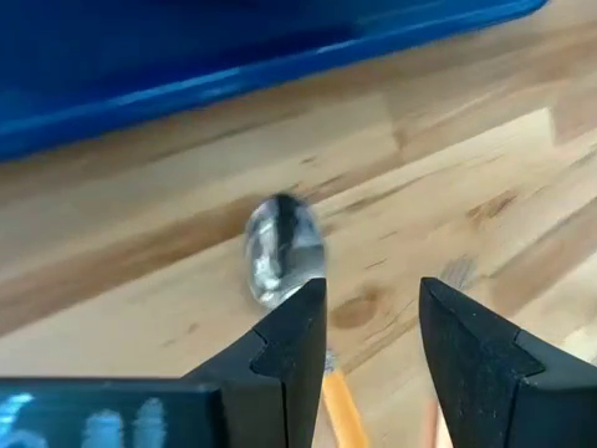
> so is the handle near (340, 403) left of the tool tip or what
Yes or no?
Yes.
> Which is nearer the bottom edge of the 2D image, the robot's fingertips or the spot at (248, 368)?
The spot at (248, 368).
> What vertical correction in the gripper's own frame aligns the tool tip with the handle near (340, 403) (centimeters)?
Down: 11.5 cm.
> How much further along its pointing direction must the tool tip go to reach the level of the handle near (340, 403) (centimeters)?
About 8.3 cm.
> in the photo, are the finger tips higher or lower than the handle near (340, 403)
Higher.
